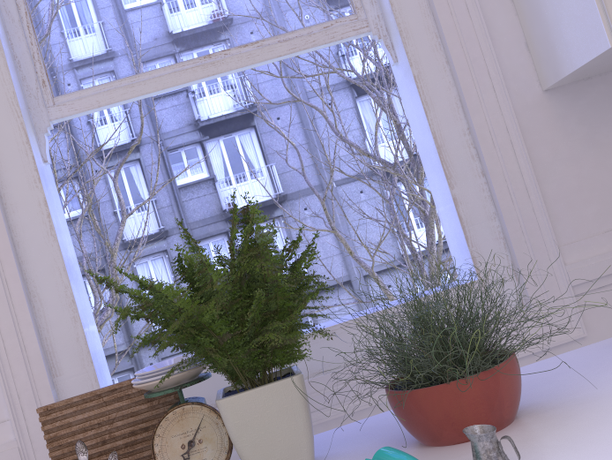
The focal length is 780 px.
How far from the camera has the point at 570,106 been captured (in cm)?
211

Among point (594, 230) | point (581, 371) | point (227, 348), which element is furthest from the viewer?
point (594, 230)

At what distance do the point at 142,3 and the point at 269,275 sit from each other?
1110mm

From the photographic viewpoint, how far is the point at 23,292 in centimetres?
195

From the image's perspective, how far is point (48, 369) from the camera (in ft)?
6.46

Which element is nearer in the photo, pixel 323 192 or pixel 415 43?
pixel 415 43

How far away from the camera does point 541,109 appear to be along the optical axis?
6.89 feet

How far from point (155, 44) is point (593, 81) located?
1.20 meters

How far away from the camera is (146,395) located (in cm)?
153

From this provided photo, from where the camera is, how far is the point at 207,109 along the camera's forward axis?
17.7 feet

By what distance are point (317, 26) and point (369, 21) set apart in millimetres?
149

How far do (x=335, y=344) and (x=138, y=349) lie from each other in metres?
0.71

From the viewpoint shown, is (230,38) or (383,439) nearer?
(383,439)

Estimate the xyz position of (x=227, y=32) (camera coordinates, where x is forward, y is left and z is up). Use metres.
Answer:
(2.19, 0.22, 0.56)

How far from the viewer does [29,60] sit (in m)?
2.12

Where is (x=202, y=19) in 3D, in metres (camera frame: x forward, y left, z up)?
(2.18, 0.29, 0.59)

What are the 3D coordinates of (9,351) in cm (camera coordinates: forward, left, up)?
(193, 73, -30)

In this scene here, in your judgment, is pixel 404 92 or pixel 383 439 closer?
pixel 383 439

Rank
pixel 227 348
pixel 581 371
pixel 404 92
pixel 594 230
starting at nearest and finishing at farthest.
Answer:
1. pixel 227 348
2. pixel 581 371
3. pixel 594 230
4. pixel 404 92

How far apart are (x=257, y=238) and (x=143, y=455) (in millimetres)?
576

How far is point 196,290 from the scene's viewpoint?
144 cm

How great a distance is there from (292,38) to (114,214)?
336cm

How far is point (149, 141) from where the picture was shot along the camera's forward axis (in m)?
5.33
